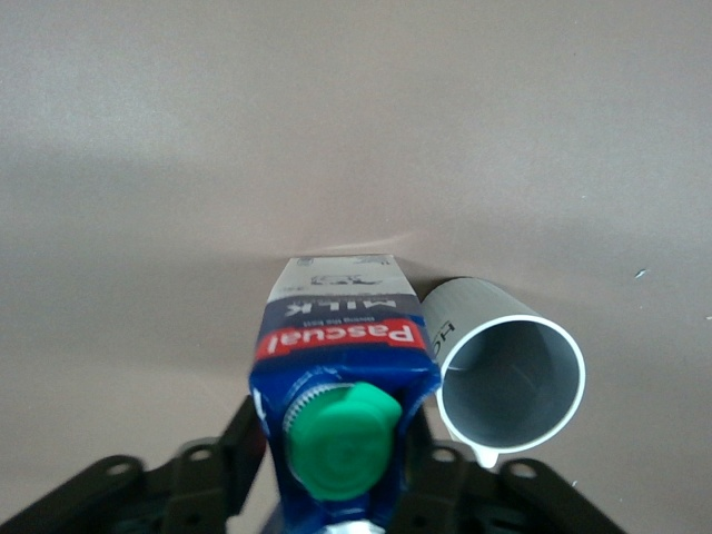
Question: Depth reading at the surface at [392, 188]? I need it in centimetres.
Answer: Approximately 30.1 cm.

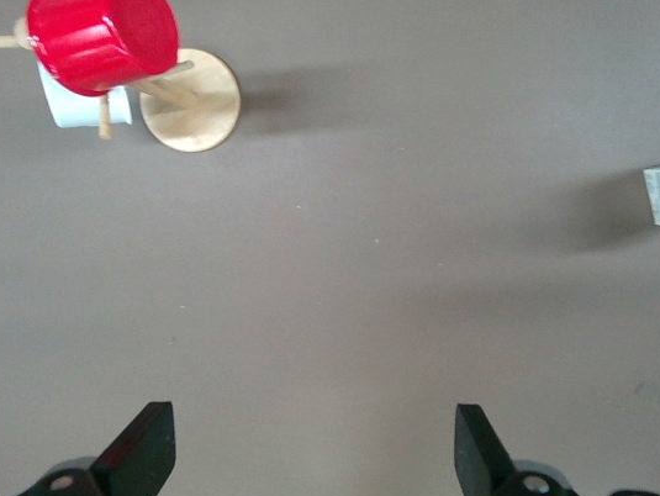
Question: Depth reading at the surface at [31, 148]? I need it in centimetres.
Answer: Approximately 63.5 cm.

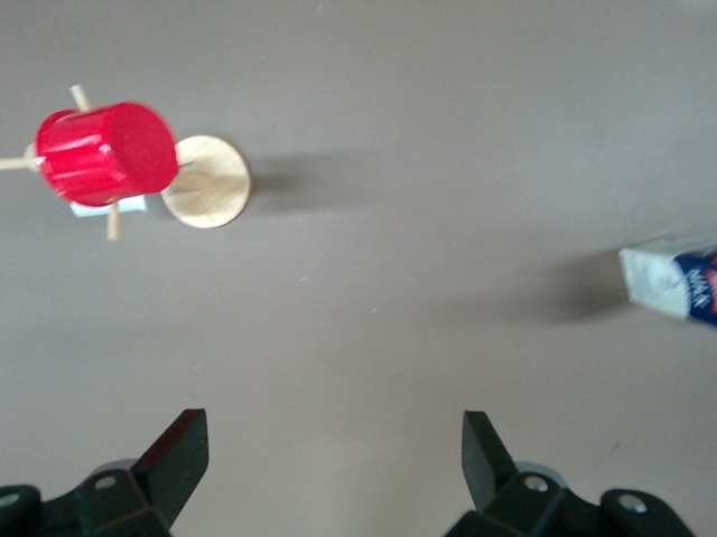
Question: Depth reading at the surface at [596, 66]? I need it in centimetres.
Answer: Approximately 54.4 cm.

